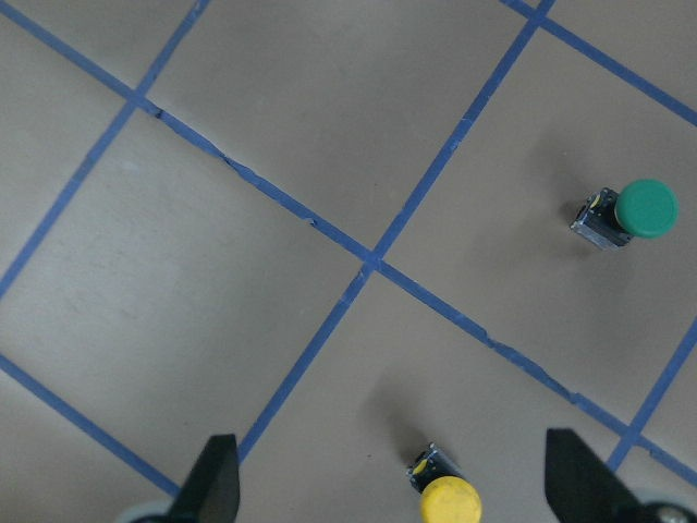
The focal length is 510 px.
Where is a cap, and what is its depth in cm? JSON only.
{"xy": [647, 206], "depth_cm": 32.5}
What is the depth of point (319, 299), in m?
0.405
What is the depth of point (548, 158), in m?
0.404
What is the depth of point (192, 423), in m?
0.403
